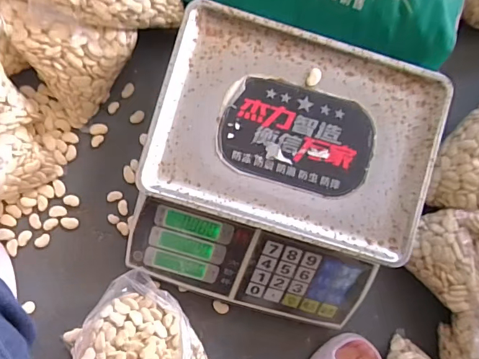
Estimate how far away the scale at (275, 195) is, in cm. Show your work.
Edges: (148, 129), (421, 211)
Actual span ~ 36.5 cm
Apparent span = sqrt((421 - 148)**2 + (211 - 129)**2) = 285 px
Focal length ~ 420 px
Distance from the camera = focal length * actual span / apparent span = 420 * 36.5 / 285 = 53.8 cm
